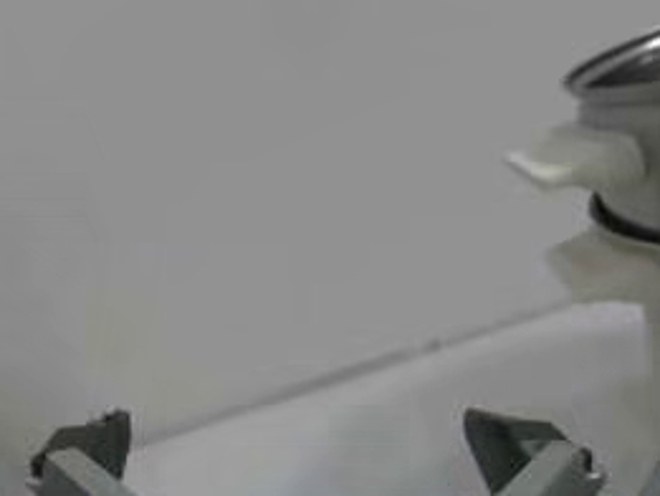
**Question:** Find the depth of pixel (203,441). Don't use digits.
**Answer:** Seventy centimetres

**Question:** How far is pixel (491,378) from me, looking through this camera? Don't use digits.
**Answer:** Sixty-five centimetres

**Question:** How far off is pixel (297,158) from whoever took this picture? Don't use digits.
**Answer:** Seventy centimetres

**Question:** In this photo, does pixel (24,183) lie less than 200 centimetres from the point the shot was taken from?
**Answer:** Yes

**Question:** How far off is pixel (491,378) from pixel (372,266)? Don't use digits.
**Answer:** Fourteen centimetres

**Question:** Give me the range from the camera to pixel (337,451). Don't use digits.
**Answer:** Sixty-one centimetres

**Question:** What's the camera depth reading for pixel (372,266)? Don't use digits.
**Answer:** Seventy-three centimetres

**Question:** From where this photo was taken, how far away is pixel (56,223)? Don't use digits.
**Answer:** Seventy centimetres

